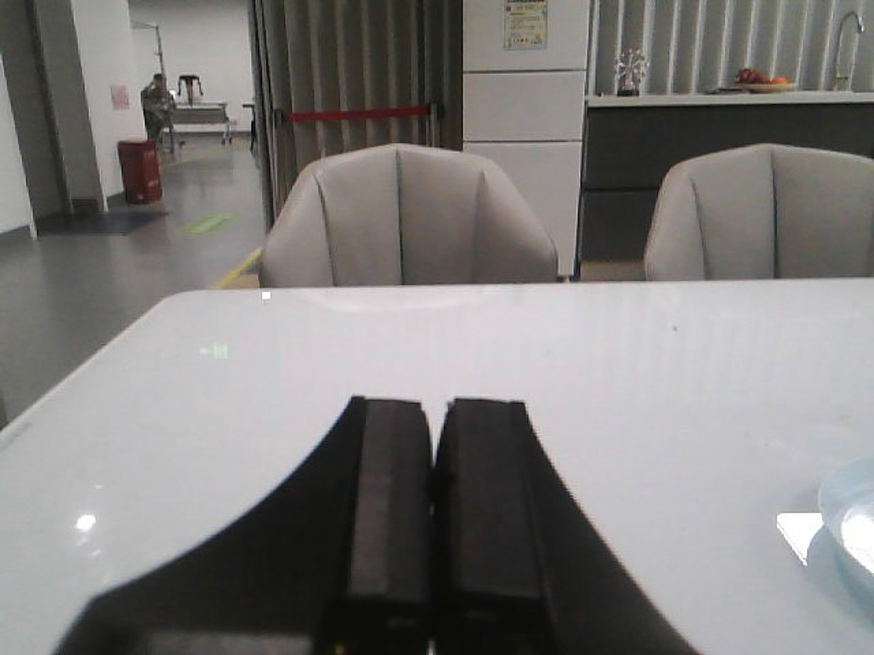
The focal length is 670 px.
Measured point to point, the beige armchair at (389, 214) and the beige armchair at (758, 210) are 59.9cm apart.
